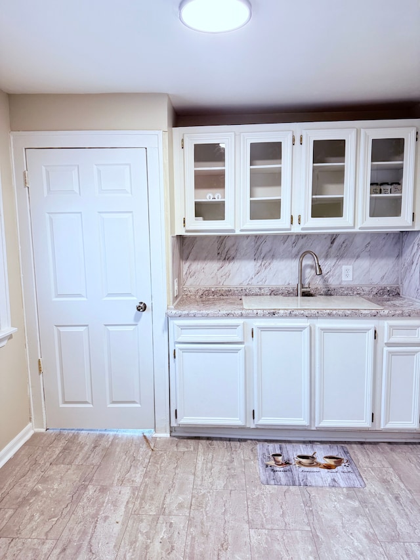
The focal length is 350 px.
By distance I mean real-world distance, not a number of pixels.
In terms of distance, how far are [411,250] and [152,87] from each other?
2.15 m

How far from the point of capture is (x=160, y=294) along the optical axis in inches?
94.3

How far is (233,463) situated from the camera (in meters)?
2.17

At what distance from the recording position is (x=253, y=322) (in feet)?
7.64

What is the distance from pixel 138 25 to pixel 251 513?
2.36m

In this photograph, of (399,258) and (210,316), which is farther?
(399,258)

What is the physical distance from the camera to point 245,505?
71.9 inches

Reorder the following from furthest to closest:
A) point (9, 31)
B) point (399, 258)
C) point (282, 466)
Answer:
point (399, 258), point (282, 466), point (9, 31)

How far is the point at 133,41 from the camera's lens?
5.44ft

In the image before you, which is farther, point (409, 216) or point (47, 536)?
point (409, 216)

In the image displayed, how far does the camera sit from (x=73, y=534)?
1.66 meters

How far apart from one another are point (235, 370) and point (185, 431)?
58cm

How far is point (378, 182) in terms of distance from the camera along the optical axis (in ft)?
8.01

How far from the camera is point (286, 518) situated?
5.71 feet

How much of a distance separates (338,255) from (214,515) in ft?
6.55

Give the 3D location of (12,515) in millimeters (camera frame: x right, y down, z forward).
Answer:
(-1007, 1199, 1782)

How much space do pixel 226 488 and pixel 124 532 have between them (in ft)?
1.88

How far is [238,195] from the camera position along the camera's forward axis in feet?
8.13

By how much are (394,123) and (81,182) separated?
2.14 meters

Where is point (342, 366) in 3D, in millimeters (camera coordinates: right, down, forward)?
(869, 565, 2303)

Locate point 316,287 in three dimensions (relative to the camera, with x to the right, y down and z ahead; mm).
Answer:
(861, 64, 2828)

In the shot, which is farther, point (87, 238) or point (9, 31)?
point (87, 238)

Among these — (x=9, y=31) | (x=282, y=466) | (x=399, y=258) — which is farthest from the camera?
(x=399, y=258)
